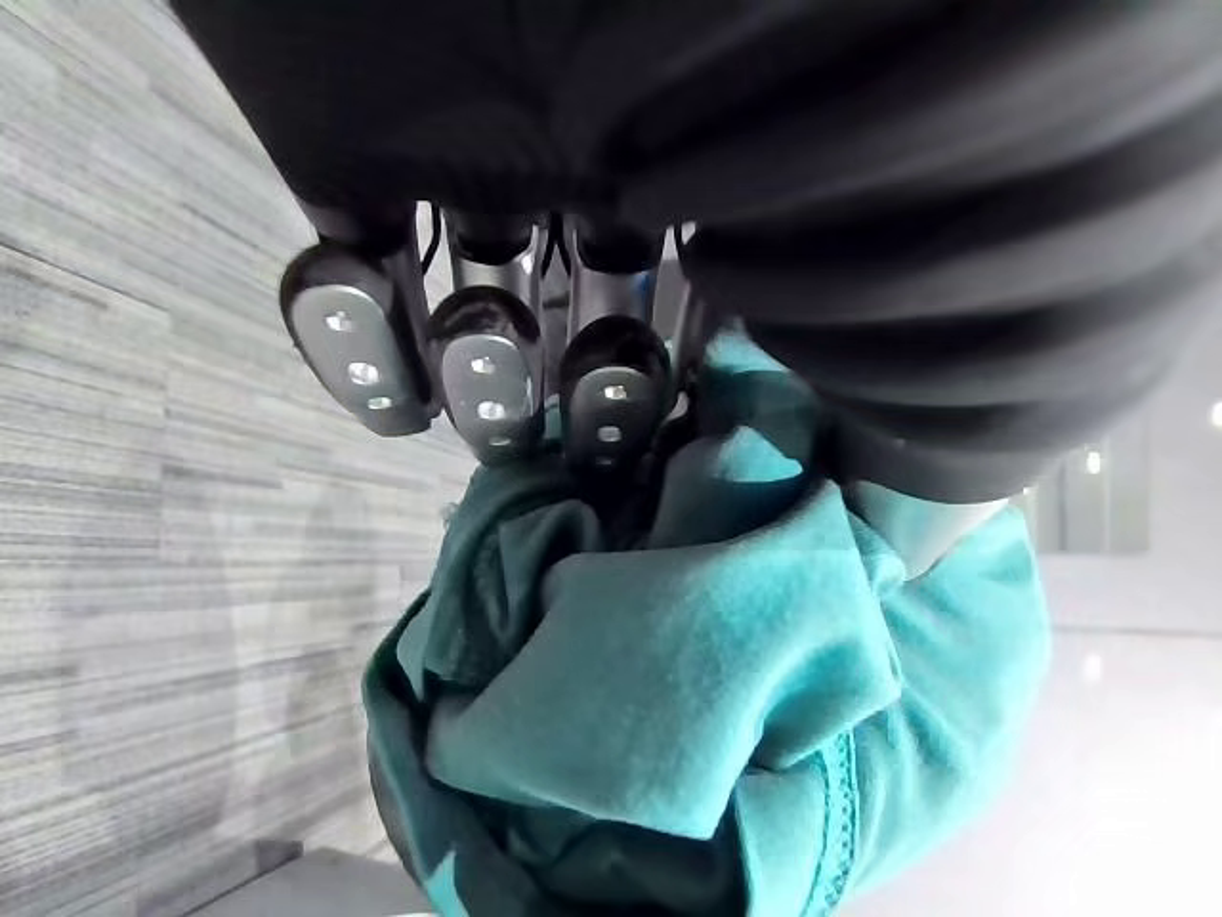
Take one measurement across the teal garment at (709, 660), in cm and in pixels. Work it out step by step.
True size ≈ 12.5 cm
Endpoints: (391, 838), (898, 556)
Size in the image = sqrt((898 - 391)^2 + (838 - 556)^2) = 580 px
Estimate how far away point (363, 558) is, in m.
0.978
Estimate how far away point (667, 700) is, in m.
0.101
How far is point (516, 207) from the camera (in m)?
0.080
